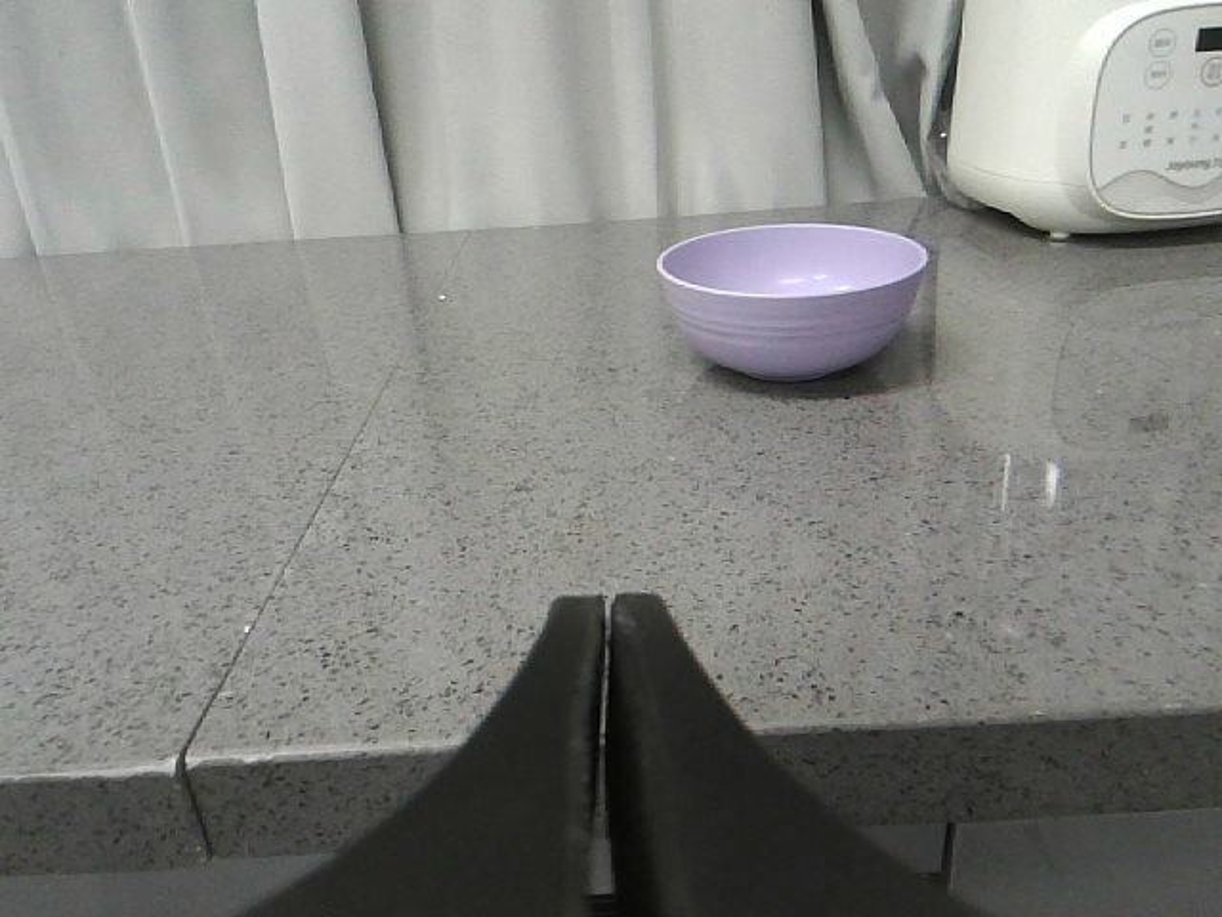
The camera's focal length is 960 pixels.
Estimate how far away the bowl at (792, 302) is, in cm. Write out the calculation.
Physical span: about 11.6 cm
Endpoints: (669, 302), (913, 302)
Span in pixels = 913 - 669 = 244 px
Depth = focal length * physical span / span in pixels = 960 * 11.6 / 244 = 45.6 cm
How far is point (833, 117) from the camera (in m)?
0.844
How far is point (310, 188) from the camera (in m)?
0.846
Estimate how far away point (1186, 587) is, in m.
0.315
